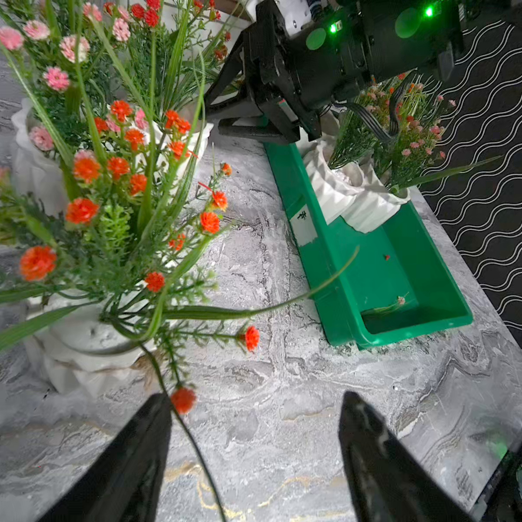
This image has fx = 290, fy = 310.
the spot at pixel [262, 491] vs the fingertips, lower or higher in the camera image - Lower.
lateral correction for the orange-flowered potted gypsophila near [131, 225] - Left.
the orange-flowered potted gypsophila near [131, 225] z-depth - 128 mm.
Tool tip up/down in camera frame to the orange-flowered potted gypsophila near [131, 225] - Up.
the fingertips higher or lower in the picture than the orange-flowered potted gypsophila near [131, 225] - Lower.
